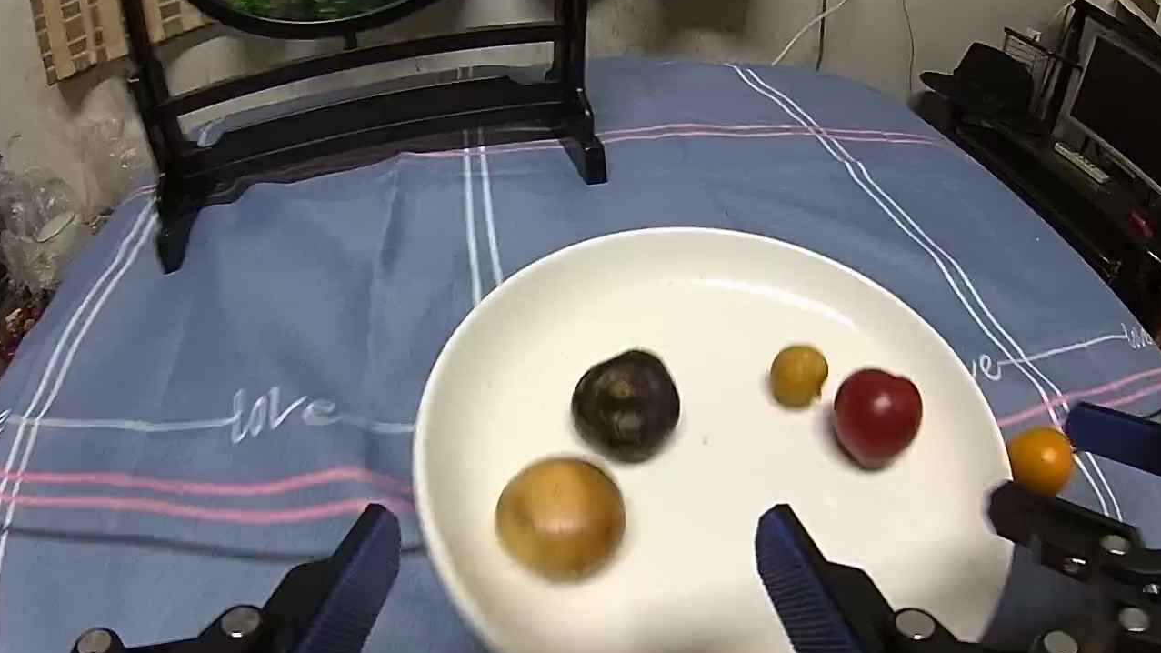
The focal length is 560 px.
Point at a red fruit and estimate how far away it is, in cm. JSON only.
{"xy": [878, 415], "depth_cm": 20.5}
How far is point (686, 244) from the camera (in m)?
0.293
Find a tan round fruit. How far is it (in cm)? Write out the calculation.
Position in the image: (560, 517)
Edges: (503, 488), (618, 546)
Apparent span = sqrt((618 - 503)^2 + (546 - 488)^2) = 129 px
Physical span: about 4.4 cm
Depth = focal length * physical span / apparent span = 560 * 4.4 / 129 = 19.1 cm
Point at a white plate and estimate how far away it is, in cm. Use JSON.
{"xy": [667, 295], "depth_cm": 28.8}
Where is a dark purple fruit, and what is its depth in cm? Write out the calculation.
Position in the image: (624, 406)
Edges: (597, 446), (659, 359)
Apparent span = sqrt((659 - 597)^2 + (446 - 359)^2) = 107 px
Physical span: about 4.5 cm
Depth = focal length * physical span / apparent span = 560 * 4.5 / 107 = 23.6 cm
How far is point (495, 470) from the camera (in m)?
0.217
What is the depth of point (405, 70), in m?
0.892
